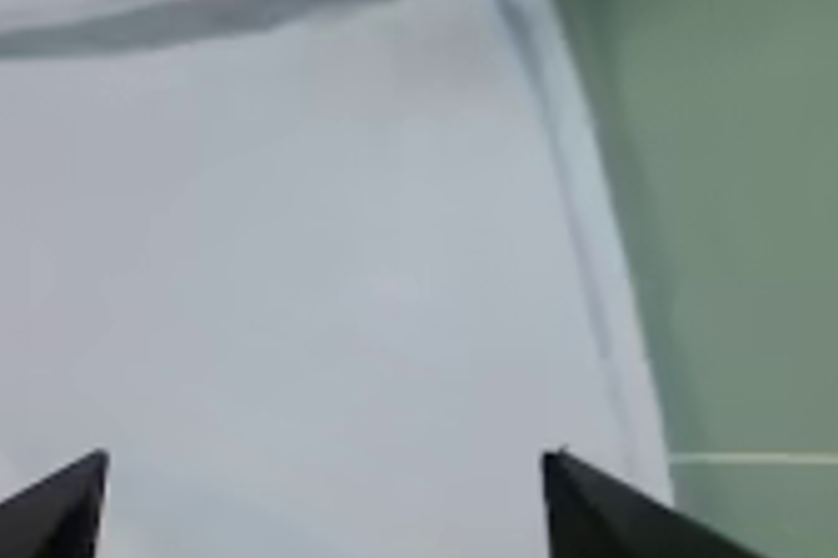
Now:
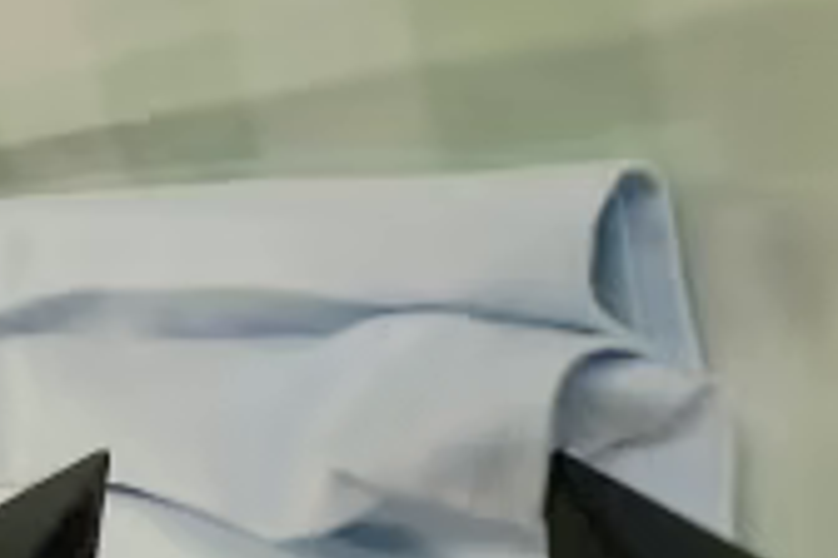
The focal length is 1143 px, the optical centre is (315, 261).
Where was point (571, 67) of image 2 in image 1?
out of view
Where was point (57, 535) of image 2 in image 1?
on the gripper
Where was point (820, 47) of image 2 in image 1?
out of view
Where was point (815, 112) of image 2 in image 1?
out of view
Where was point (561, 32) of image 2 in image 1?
out of view
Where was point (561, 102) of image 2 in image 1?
out of view
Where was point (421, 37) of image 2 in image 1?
out of view
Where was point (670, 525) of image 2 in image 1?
on the gripper
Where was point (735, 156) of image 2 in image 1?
out of view
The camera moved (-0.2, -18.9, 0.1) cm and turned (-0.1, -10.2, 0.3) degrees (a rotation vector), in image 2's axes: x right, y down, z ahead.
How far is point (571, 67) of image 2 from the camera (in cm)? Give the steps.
Same point in image 1: out of view, so can't triangulate
Depth ≈ 18.5 cm
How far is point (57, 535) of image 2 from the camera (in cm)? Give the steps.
Same point in image 1: it moves with the camera, so can't triangulate
Depth ≈ 16.4 cm
